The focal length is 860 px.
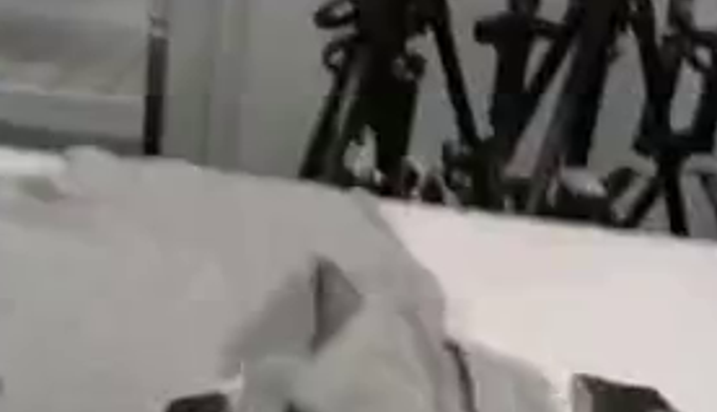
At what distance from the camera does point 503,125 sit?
41.73 inches

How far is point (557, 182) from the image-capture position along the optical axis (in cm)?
110.4

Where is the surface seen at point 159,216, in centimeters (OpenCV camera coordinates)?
(-10.4, 0.6, 45.7)

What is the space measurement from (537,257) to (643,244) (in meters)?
0.090

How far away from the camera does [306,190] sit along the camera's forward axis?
1.685 ft

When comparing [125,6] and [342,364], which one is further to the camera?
[125,6]

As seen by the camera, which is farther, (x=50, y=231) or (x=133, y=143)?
(x=133, y=143)

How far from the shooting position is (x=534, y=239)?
503 millimetres

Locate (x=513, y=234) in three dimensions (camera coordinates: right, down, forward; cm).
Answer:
(9.3, 1.7, 50.8)

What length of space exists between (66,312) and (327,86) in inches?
44.49

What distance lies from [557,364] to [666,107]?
0.881 meters

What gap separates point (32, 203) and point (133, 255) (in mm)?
80

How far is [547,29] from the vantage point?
100.0 centimetres

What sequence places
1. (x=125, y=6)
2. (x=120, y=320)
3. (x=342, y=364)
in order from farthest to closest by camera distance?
(x=125, y=6)
(x=120, y=320)
(x=342, y=364)

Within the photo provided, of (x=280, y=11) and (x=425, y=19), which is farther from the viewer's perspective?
(x=280, y=11)

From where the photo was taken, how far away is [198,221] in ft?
1.492

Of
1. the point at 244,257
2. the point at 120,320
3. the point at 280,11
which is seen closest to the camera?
the point at 120,320

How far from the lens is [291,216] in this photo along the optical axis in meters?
0.474

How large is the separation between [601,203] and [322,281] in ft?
2.769

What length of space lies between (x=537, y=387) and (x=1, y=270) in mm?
234

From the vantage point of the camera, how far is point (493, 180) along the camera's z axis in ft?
3.437

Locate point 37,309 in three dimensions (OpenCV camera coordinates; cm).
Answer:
(-13.0, 4.2, 35.2)

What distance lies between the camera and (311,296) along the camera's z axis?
36.9 centimetres
